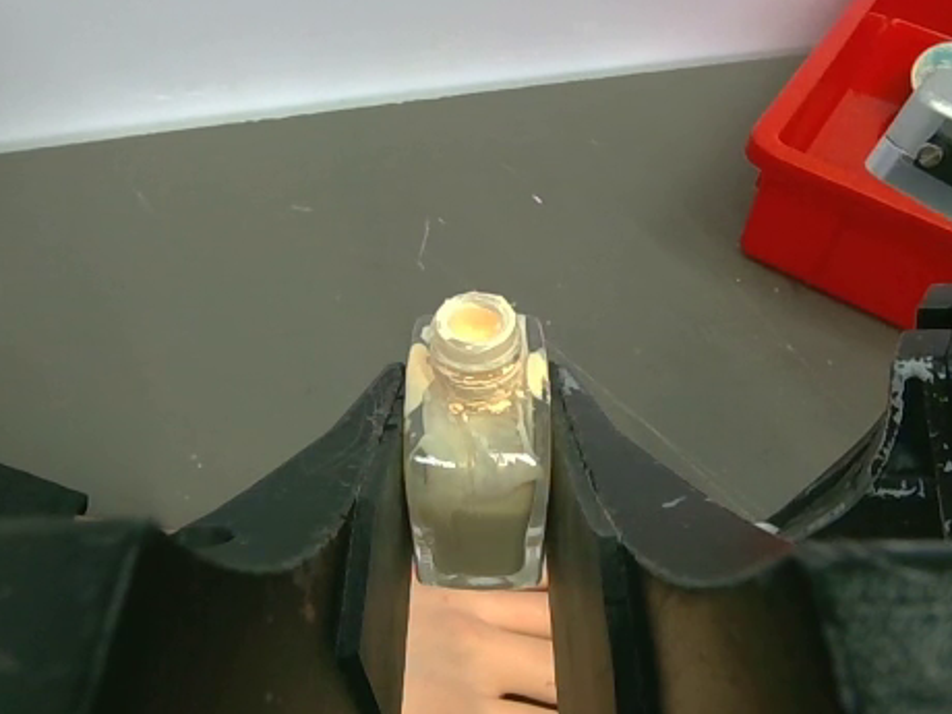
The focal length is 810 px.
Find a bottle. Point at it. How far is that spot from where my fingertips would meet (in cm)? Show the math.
Where the fingertips would meet: at (479, 385), depth ≈ 14.9 cm
Bottle: at (479, 383), depth ≈ 10.9 cm
Forward = object depth - fingertip depth = 10.9 - 14.9 = -4.0 cm
Right of the fingertips ≈ 0.0 cm
Down from the fingertips ≈ -0.5 cm
Total distance = sqrt(forward^2 + right^2 + down^2) = sqrt((-4.0)^2 + 0.0^2 + (-0.5)^2) = 4.0 cm
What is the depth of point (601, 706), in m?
0.07
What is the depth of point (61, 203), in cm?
43.9
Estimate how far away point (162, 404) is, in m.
0.35
